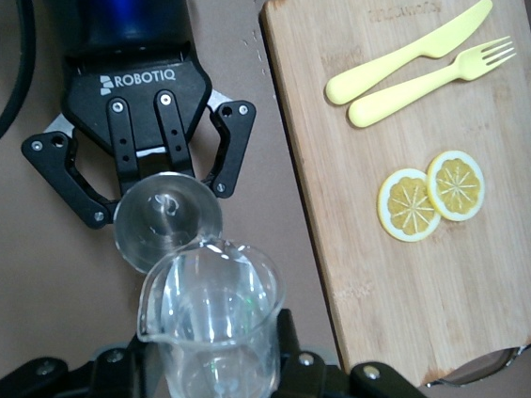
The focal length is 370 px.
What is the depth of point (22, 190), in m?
0.259
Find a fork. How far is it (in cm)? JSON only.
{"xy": [432, 79], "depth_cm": 29.2}
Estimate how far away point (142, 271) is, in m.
0.172
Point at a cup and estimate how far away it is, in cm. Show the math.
Pixel: (210, 330)
Endpoints: (137, 328), (276, 328)
Size in pixels = 276 − 137 = 139 px
True size ≈ 5.1 cm
Depth = focal length × true size / size in pixels = 370 × 5.1 / 139 = 13.6 cm
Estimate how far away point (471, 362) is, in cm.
31.9
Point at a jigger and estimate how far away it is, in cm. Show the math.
Pixel: (168, 219)
Endpoints: (115, 241), (212, 192)
Size in pixels = √((212 − 115)² + (241 − 192)²) = 109 px
True size ≈ 5.0 cm
Depth = focal length × true size / size in pixels = 370 × 5.0 / 109 = 17.0 cm
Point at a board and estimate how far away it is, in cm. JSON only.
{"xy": [320, 204], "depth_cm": 28.2}
